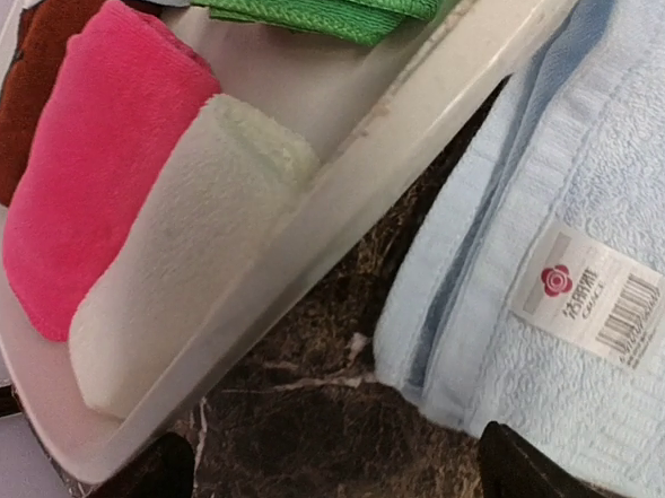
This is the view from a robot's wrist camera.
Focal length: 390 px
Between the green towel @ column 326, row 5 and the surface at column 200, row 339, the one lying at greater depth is the green towel @ column 326, row 5.
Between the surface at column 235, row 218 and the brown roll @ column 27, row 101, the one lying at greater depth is the brown roll @ column 27, row 101.
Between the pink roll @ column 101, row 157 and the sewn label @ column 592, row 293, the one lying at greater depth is the pink roll.
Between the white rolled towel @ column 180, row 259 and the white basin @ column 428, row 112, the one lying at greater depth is the white rolled towel.
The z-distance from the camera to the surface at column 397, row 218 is 13.6 cm.
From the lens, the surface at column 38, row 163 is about 12.4 cm away.
